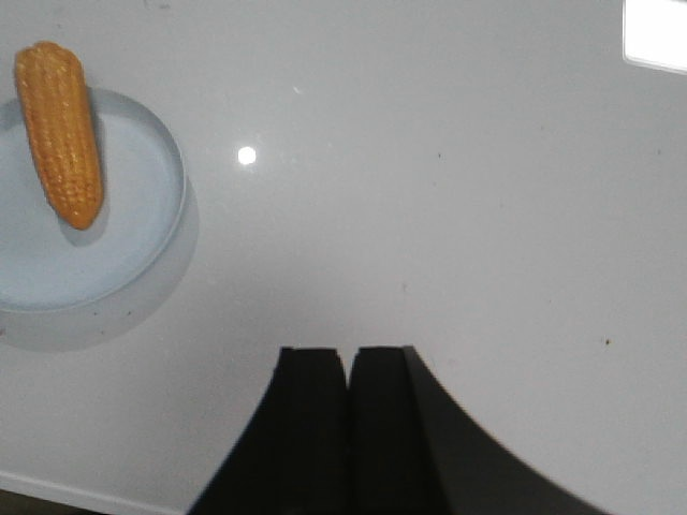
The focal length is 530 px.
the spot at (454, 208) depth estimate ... 42.1 centimetres
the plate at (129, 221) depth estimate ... 40.5 centimetres
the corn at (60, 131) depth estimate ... 37.8 centimetres
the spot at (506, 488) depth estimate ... 6.9 centimetres
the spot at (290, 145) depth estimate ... 43.8 centimetres
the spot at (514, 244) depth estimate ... 41.1 centimetres
